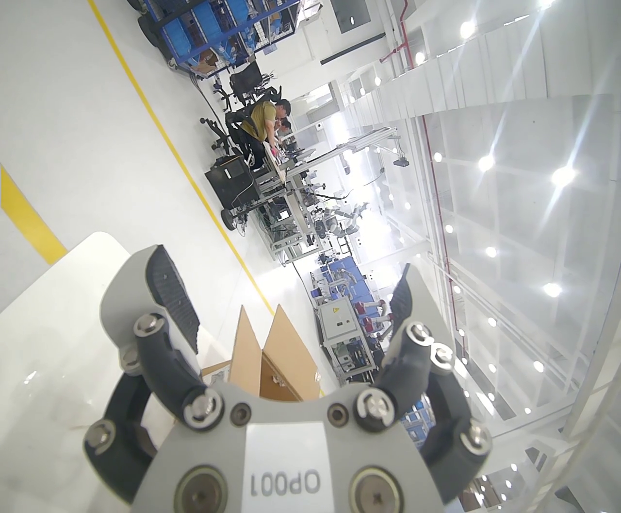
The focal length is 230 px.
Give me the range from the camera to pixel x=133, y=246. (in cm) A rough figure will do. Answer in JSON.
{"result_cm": 124}
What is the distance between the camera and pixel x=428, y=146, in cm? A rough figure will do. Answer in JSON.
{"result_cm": 492}
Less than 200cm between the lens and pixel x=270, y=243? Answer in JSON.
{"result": false}
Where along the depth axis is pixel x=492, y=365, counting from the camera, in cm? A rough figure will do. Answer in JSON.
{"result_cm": 562}
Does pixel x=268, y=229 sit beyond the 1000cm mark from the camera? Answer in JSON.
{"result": false}
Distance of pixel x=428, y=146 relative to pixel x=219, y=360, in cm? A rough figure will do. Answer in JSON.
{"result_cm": 590}
